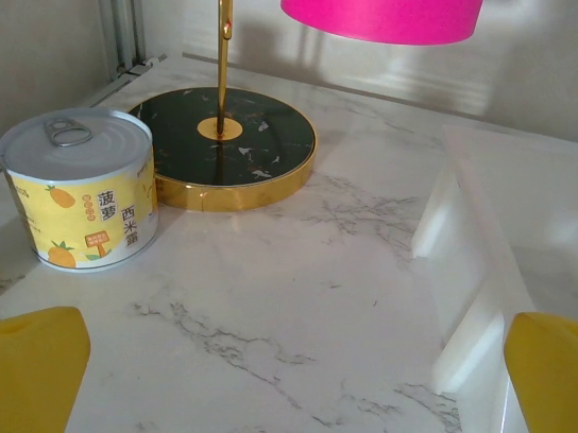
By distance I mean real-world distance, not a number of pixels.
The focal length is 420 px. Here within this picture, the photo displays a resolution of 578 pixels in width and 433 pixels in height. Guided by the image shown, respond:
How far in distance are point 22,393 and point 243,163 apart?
23.1cm

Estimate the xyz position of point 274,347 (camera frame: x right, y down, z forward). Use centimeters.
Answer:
(-0.7, 6.6, 21.2)

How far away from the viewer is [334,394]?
0.197 metres

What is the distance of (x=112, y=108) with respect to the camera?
0.371 m

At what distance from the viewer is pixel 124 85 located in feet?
1.475

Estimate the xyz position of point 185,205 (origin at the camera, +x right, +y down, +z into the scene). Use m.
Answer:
(-0.070, -0.008, 0.280)

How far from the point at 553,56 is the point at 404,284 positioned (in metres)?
0.316

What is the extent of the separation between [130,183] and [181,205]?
0.065 metres

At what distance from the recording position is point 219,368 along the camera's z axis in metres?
0.200

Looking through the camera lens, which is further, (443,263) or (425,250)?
(425,250)

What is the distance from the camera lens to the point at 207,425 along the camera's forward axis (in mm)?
181

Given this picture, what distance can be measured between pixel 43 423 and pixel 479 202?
18.3cm

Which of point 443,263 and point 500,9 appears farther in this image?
point 500,9

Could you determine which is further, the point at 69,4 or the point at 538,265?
the point at 69,4

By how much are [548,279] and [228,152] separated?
23.3 centimetres

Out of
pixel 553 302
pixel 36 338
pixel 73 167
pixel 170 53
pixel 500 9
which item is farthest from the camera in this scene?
pixel 170 53

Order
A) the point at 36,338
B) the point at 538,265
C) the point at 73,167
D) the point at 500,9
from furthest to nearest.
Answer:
the point at 500,9 > the point at 538,265 > the point at 73,167 > the point at 36,338

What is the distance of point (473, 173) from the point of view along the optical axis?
8.36 inches

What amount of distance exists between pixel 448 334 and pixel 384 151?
193 millimetres

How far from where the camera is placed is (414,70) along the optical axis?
447mm

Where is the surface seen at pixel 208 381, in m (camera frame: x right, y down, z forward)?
(-0.037, 0.077, 0.195)

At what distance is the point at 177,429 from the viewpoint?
178 mm

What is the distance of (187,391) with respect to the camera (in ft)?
0.626
